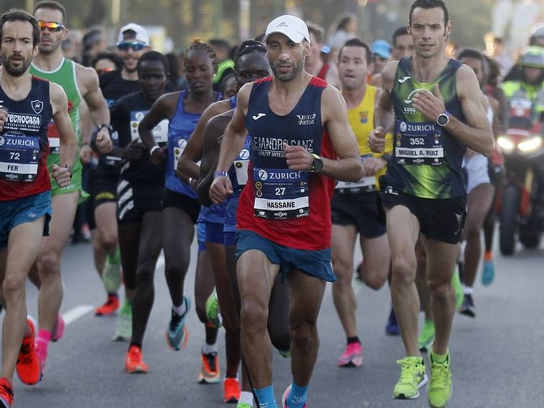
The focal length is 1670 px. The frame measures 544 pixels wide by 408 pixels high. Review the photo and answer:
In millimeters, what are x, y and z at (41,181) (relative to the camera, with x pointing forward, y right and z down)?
(8738, -1207, -118)

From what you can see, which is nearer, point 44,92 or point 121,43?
point 44,92

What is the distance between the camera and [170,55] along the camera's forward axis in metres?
15.5

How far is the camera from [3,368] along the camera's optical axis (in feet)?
26.2

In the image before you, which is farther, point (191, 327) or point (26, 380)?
point (191, 327)

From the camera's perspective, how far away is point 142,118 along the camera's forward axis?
10.5 meters

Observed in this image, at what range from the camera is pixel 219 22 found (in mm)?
44098

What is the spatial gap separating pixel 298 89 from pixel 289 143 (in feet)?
0.88

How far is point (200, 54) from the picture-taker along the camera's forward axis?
9.53 m

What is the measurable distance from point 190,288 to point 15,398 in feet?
17.0

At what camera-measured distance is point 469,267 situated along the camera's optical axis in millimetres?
12435

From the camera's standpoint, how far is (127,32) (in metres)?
11.8

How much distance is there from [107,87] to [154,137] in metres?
2.00

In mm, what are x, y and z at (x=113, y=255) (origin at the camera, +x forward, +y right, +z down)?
(12009, -1142, 374)

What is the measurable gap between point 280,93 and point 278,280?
85cm

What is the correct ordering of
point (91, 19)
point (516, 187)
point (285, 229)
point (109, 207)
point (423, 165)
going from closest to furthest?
point (285, 229)
point (423, 165)
point (109, 207)
point (516, 187)
point (91, 19)

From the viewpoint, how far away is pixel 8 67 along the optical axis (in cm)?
854

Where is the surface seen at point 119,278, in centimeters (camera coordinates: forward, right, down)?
(1237, -113, 55)

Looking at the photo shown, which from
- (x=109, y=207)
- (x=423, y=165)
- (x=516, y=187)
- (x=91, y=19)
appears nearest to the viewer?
(x=423, y=165)

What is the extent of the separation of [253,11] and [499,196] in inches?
1963

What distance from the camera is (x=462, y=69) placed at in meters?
8.80

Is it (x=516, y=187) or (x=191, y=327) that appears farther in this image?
(x=516, y=187)

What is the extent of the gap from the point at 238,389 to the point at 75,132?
179 centimetres
